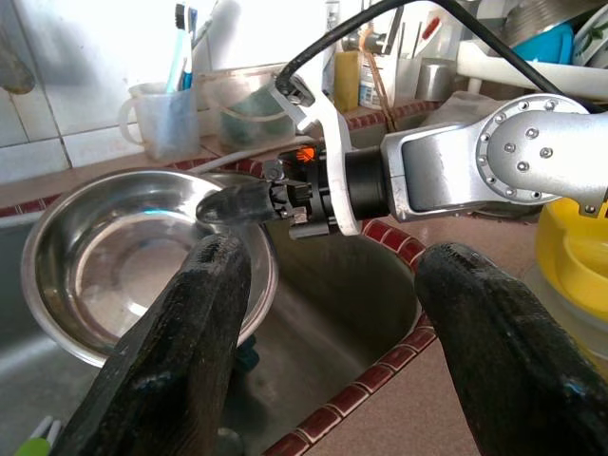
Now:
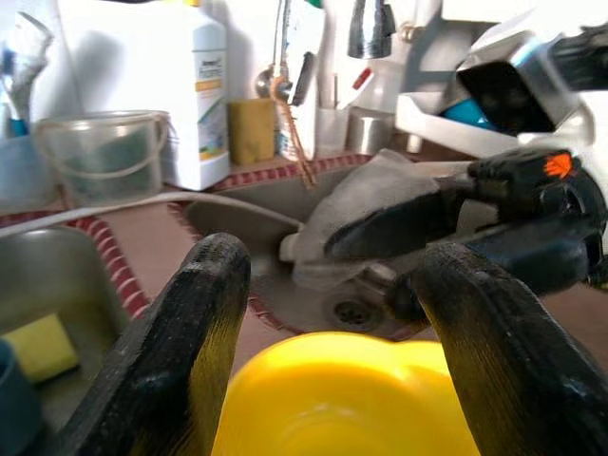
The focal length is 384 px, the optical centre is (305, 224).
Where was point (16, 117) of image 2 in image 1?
[186, 71]
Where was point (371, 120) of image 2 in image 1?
[437, 67]
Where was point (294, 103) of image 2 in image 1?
[385, 52]
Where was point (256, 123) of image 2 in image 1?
[347, 74]
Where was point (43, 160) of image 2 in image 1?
[198, 111]
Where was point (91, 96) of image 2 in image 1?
[219, 53]
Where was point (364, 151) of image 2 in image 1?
[430, 98]
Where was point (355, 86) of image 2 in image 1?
[425, 36]
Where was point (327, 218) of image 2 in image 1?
hidden
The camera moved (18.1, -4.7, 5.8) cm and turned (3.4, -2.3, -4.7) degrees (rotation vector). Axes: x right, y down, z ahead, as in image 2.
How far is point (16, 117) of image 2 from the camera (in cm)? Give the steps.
In image 1: (186, 71)
Lens distortion: small
Corrected for the turn = (186, 71) rotated by (-3.4, 2.3, 4.7) degrees = (217, 90)
Parallax in x = 217 - 16 = 201 px
Pixels from centre = 217 - 305 = -88 px
Depth = (focal length × move right - pixels from centre × move ahead) / parallax = (384 × 18.1 - (-88) × 5.8) / 201 = (6950.4 - (-510.4)) / 201 = 7460.8 / 201 = 37.1 cm
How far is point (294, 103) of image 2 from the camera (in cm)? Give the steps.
In image 1: (385, 52)
Lens distortion: small
Corrected for the turn = (385, 52) rotated by (-3.4, 2.3, 4.7) degrees = (412, 85)
Parallax in x = 412 - 294 = 118 px
Pixels from centre = 412 - 305 = 107 px
Depth = (focal length × move right - pixels from centre × move ahead) / parallax = (384 × 18.1 - 107 × 5.8) / 118 = (6950.4 - 620.6) / 118 = 6329.8 / 118 = 53.6 cm
